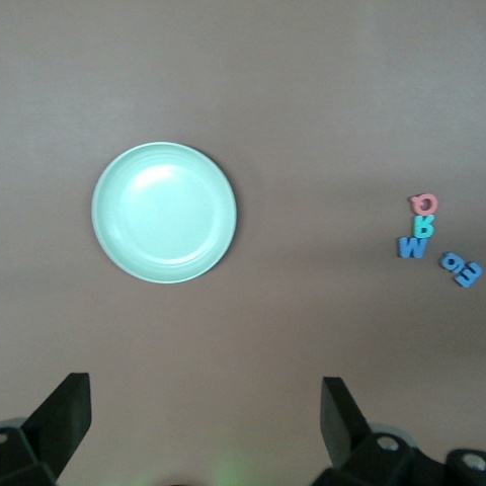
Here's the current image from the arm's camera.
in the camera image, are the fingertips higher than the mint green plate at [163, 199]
No.

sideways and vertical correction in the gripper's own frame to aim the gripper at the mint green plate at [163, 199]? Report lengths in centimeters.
Left by 8.8 cm, up by 9.5 cm.

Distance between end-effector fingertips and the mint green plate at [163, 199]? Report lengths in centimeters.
43.1 cm.

